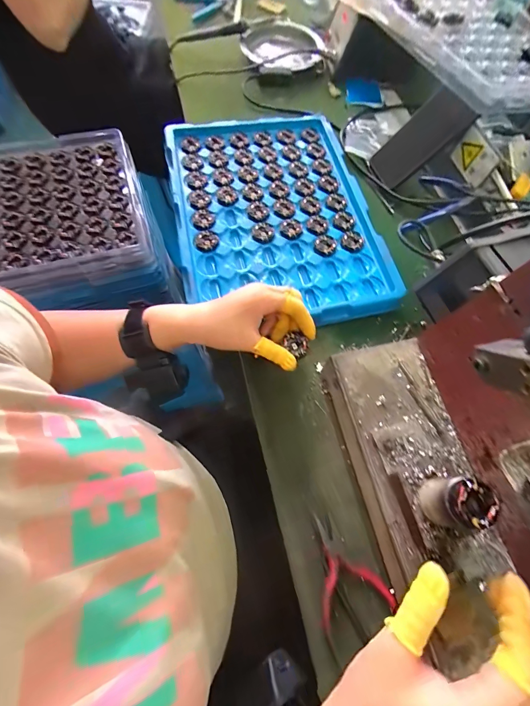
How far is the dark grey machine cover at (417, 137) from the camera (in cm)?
48.3
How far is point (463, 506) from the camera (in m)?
0.224
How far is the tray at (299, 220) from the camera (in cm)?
46.3
